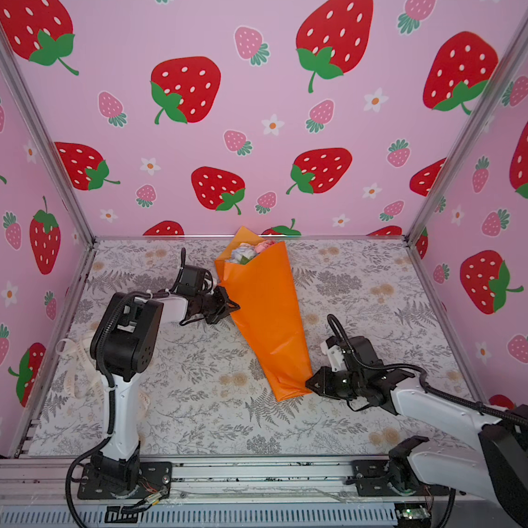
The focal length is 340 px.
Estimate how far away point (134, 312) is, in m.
0.63
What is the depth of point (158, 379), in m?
0.91
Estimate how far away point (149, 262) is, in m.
1.17
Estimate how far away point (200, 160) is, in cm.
104.8
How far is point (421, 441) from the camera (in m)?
0.67
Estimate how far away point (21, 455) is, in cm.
81.1
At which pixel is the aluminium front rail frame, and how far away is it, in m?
(24, 490), 0.750 m
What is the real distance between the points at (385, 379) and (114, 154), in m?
0.94
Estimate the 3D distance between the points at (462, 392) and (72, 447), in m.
0.99
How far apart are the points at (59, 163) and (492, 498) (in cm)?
122.9
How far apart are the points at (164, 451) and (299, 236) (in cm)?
85.3
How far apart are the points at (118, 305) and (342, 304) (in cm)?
71.8
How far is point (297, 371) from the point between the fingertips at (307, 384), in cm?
4.1
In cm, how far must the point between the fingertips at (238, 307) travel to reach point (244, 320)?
5.4
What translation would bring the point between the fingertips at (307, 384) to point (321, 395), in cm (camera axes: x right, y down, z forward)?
1.2, -0.9, -9.8
